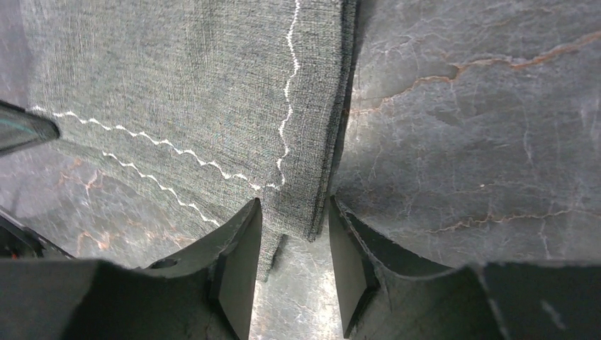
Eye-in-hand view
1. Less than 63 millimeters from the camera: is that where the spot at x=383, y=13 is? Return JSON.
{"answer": false}
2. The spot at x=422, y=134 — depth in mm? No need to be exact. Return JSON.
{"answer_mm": 122}
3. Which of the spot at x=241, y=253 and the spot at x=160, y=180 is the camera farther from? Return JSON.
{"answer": "spot at x=160, y=180"}
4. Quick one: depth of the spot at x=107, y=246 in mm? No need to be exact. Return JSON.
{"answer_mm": 306}
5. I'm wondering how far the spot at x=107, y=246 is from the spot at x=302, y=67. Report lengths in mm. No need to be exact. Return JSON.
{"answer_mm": 287}
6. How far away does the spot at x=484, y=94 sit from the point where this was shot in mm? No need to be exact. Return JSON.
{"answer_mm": 107}
